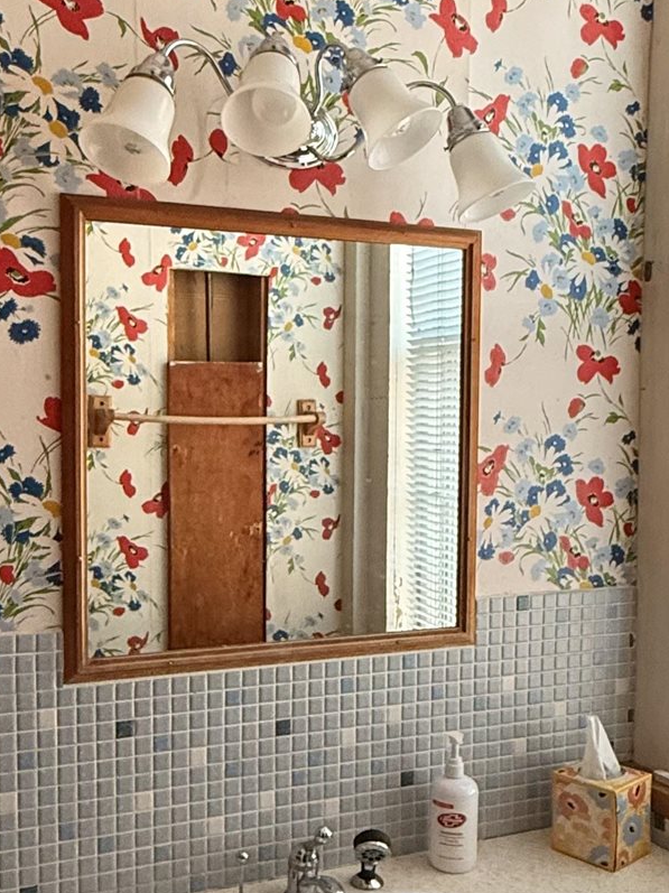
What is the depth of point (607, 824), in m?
1.620
